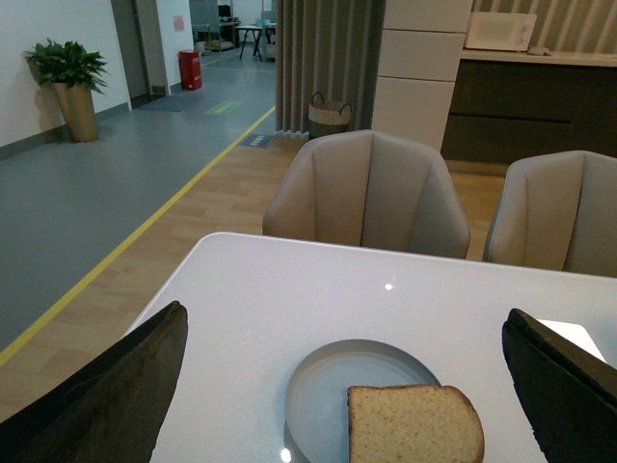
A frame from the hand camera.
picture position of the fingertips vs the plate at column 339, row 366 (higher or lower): higher
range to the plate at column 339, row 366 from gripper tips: 44.9 cm
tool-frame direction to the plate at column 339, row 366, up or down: down
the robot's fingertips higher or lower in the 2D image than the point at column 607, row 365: higher
